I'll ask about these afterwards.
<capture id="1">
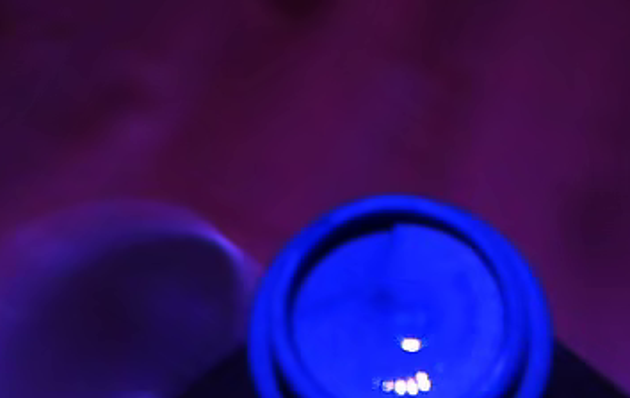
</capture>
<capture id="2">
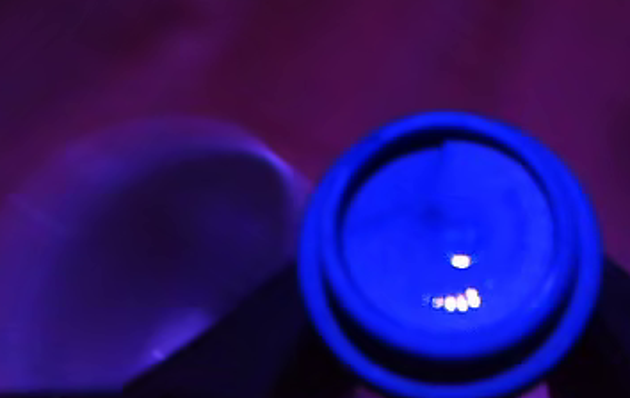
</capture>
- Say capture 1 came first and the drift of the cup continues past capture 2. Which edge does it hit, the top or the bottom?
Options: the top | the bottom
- the top
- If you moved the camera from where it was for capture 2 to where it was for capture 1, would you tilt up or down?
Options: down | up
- up
